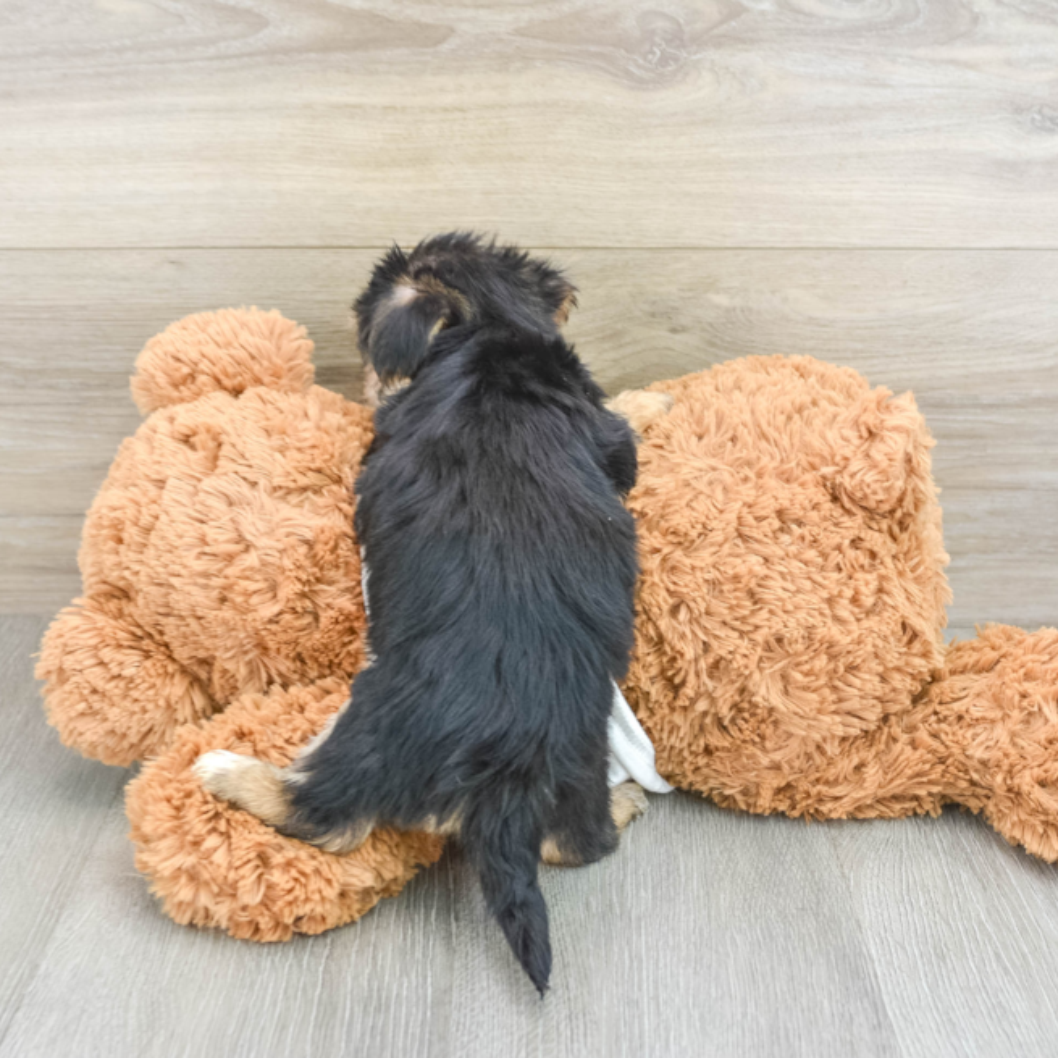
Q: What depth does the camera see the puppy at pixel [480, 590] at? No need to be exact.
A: ~26 in.
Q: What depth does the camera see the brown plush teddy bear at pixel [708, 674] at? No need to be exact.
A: ~29 in.
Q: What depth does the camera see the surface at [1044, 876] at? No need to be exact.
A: ~29 in.
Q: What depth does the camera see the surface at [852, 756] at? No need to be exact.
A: ~30 in.
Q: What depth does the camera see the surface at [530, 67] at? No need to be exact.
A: ~32 in.
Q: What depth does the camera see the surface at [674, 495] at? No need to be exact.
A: ~29 in.
